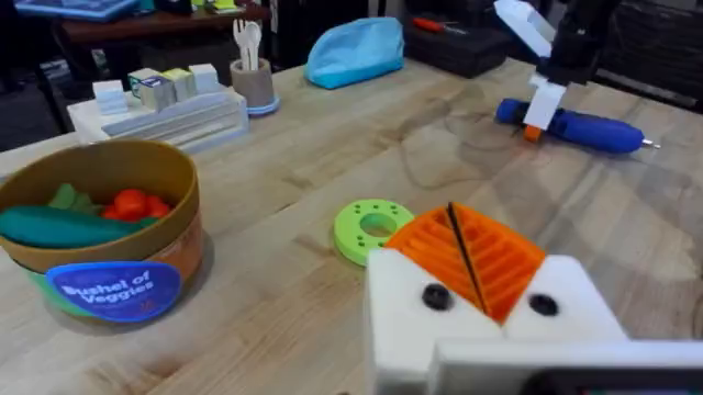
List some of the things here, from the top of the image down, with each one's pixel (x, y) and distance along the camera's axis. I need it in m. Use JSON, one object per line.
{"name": "white plastic fork", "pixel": [238, 25], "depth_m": 0.600}
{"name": "light blue pouch", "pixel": [360, 49], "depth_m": 0.725}
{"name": "black tool case", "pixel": [473, 54], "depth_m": 0.764}
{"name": "small wooden block", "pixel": [204, 75], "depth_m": 0.529}
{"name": "small wooden block", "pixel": [134, 78], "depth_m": 0.497}
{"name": "small wooden block", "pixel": [183, 81], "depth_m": 0.513}
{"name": "brown cup", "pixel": [256, 86], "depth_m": 0.585}
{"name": "small wooden block", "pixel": [157, 92], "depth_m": 0.484}
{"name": "small wooden block", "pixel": [109, 96], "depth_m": 0.464}
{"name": "red toy vegetable", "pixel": [130, 204], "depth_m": 0.330}
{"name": "red toy vegetable", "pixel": [157, 207], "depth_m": 0.346}
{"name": "red toy vegetable", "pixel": [110, 212], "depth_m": 0.331}
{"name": "green plastic ring", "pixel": [363, 226], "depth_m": 0.413}
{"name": "teal toy vegetable", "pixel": [34, 226], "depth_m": 0.252}

